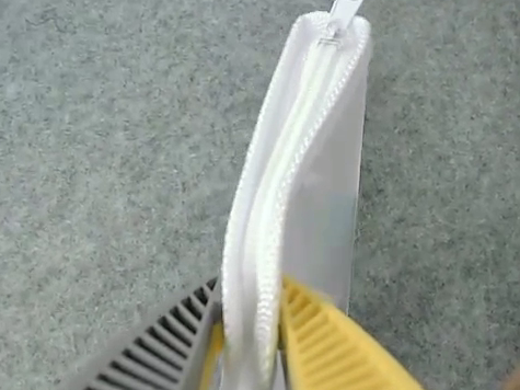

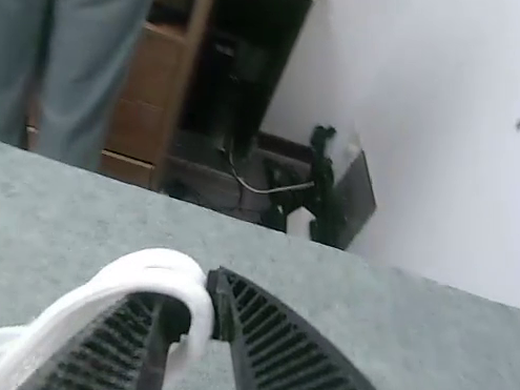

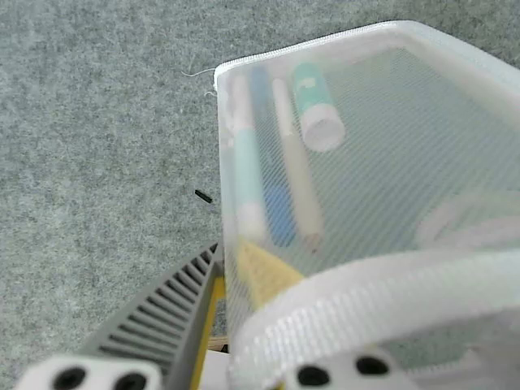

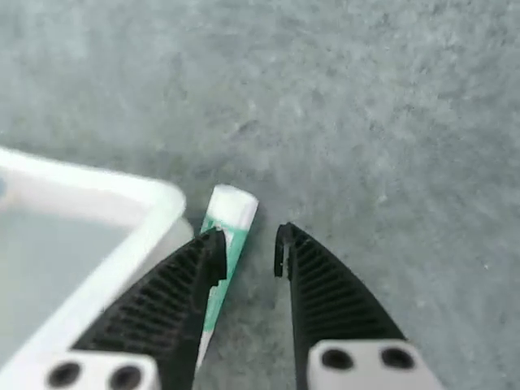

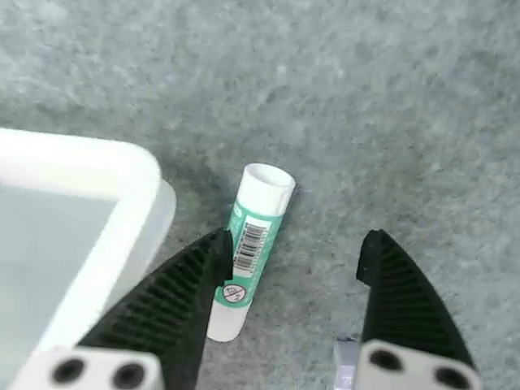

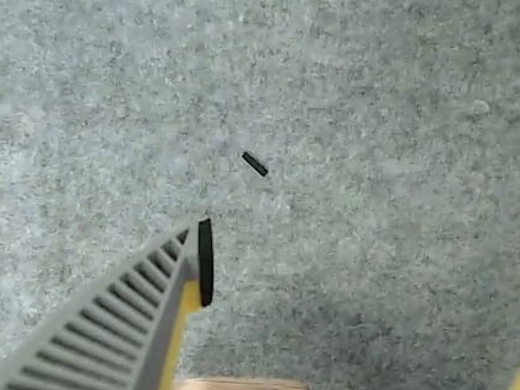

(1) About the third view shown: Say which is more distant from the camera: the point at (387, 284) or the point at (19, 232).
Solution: point at (19, 232)
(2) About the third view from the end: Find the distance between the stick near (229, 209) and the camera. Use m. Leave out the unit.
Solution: 0.149
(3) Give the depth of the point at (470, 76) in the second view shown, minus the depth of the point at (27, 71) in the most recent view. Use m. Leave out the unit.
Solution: 0.748
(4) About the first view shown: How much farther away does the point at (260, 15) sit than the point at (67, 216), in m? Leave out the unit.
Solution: 0.064
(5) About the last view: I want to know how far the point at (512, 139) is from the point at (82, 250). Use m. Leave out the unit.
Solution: 0.183
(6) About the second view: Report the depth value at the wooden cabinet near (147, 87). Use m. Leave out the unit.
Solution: 1.221
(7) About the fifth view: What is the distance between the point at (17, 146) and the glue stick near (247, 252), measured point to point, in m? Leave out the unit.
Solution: 0.092
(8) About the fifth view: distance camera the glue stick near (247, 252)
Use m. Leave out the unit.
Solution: 0.144
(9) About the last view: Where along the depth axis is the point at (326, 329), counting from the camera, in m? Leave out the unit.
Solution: 0.250
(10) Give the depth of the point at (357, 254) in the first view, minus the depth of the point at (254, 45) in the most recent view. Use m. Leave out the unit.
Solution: 0.145
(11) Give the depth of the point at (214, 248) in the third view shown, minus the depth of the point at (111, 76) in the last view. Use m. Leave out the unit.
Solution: -0.084
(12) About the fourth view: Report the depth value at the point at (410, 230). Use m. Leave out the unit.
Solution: 0.159
